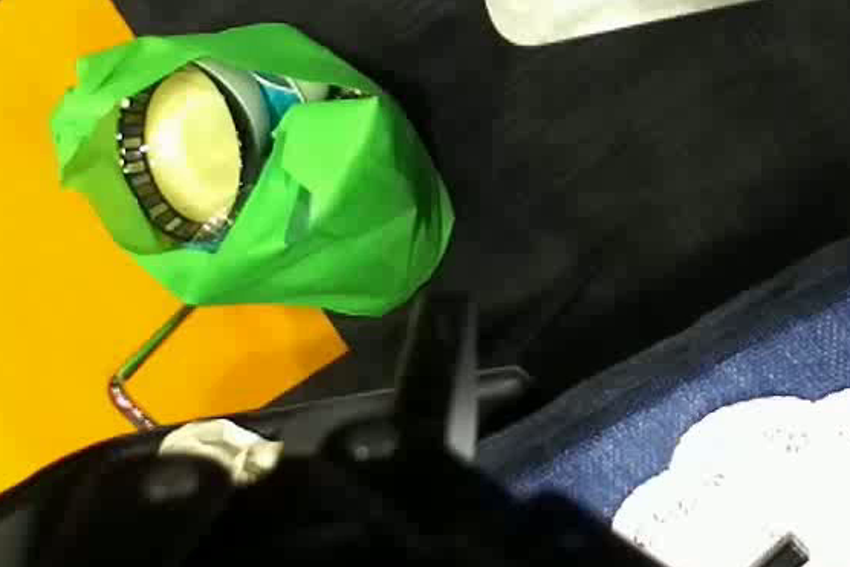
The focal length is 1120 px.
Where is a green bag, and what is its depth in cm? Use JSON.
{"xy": [341, 190], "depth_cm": 107.0}
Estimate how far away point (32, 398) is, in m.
1.454
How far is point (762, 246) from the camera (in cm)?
132.0
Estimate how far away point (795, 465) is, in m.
0.610
